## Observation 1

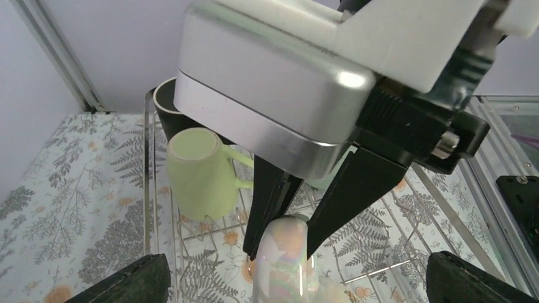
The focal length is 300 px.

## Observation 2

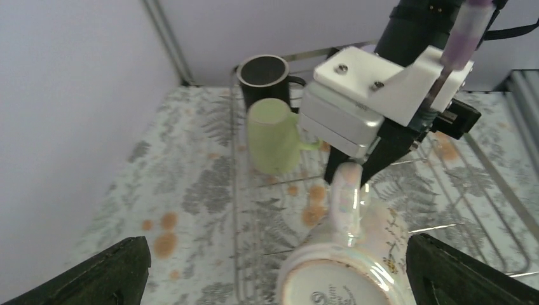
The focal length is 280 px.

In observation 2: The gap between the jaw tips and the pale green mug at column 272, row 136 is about 31.6 centimeters.
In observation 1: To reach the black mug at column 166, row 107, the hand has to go left.
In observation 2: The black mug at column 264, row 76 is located 37.2 centimeters from the end effector's fingertips.
